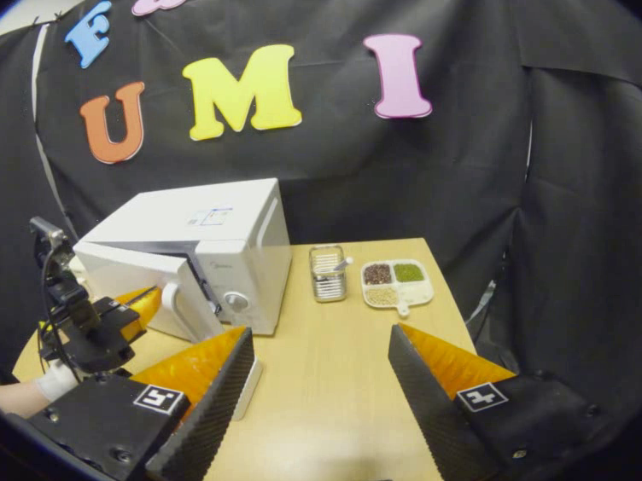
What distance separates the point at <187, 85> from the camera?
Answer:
About 25.8 inches from the camera.
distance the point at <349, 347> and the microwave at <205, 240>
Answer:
Just about 13.8 inches.
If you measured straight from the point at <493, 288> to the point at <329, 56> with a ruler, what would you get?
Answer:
approx 48.4 inches
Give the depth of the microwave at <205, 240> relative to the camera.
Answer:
Depth: 16.3 inches.
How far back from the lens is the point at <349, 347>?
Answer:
19.6 inches from the camera.
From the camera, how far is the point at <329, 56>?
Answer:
24.3 inches from the camera.
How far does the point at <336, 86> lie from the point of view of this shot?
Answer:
The point at <336, 86> sits about 26.2 inches away.
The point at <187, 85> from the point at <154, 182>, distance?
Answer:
I get 16.1 inches.
